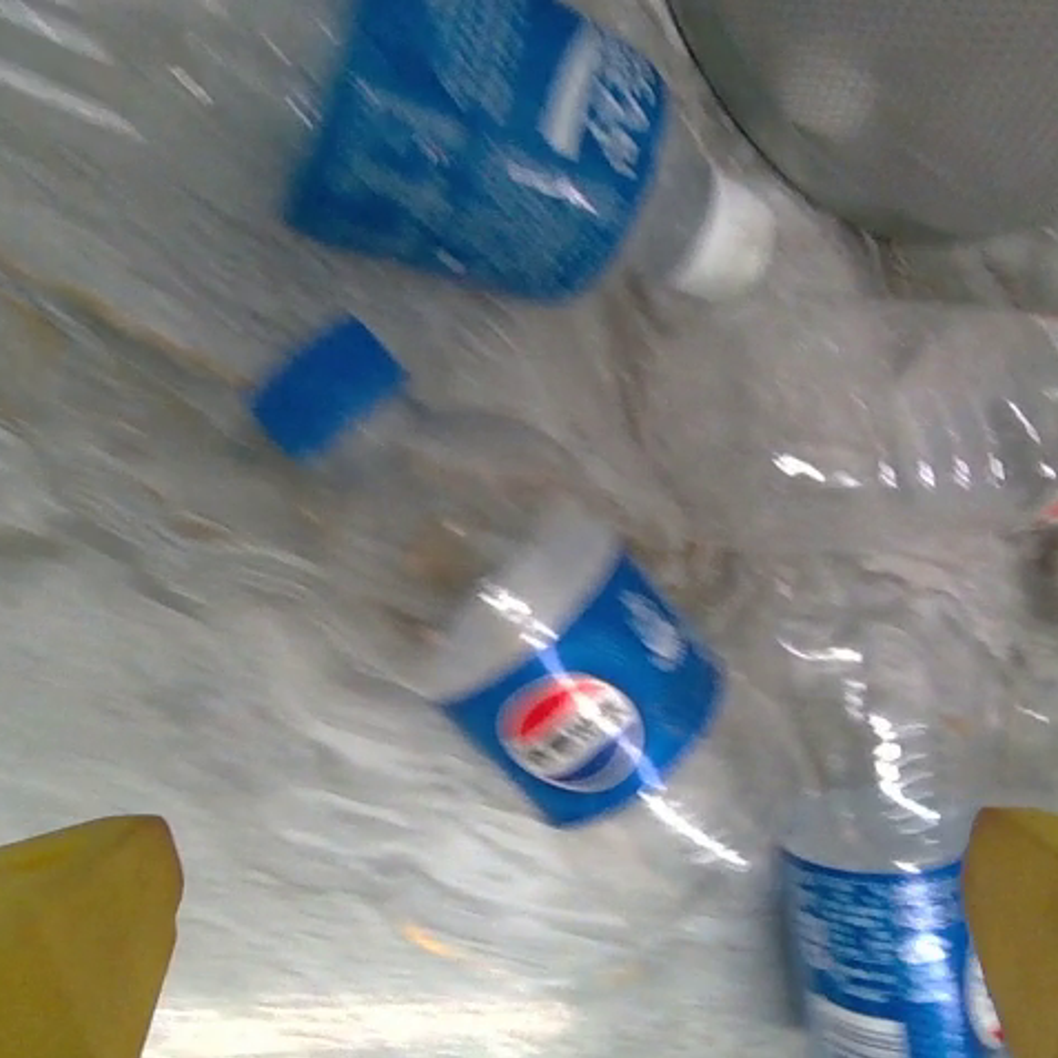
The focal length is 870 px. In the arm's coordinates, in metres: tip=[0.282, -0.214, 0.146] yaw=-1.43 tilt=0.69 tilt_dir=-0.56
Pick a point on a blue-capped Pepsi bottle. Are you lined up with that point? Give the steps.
Blue-capped Pepsi bottle: pixel (557, 702)
Going straight down, the gripper lands at: (311, 707)
Error right in the picture ≈ 0.036 m
Error up in the picture ≈ 0.007 m
Picture right, in the arm's axes = (cos(yaw), sin(yaw)) = (cos(-1.43), sin(-1.43)) = (0.140, -0.990)
Picture up, in the arm's axes = (-sin(yaw), cos(yaw)) = (0.990, 0.140)
Move = error right × picture right + error up × picture up = 0.036 × (0.140, -0.990) + 0.007 × (0.990, 0.140) = (0.012, -0.035) m
Target = tip + move = (0.282, -0.214) + (0.012, -0.035) = (0.294, -0.249) m
Distance to move = √(0.012² + (-0.035)²) = 0.037 m
Lined up (within 0.02 m)? 0.037 ≥ 0.02, so no
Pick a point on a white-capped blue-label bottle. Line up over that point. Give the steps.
White-capped blue-label bottle: pixel (500, 136)
Going straight down, the gripper lands at: (311, 707)
Error right in the picture ≈ 0.022 m
Error up in the picture ≈ 0.118 m
Picture right, in the arm's axes = (cos(yaw), sin(yaw)) = (cos(-1.43), sin(-1.43)) = (0.140, -0.990)
Picture up, in the arm's axes = (-sin(yaw), cos(yaw)) = (0.990, 0.140)
Move = error right × picture right + error up × picture up = 0.022 × (0.140, -0.990) + 0.118 × (0.990, 0.140) = (0.120, -0.005) m
Target = tip + move = (0.282, -0.214) + (0.120, -0.005) = (0.402, -0.219) m
Distance to move = √(0.120² + (-0.005)²) = 0.120 m
Already lined up (within 0.02 m)? 0.120 ≥ 0.02, so no
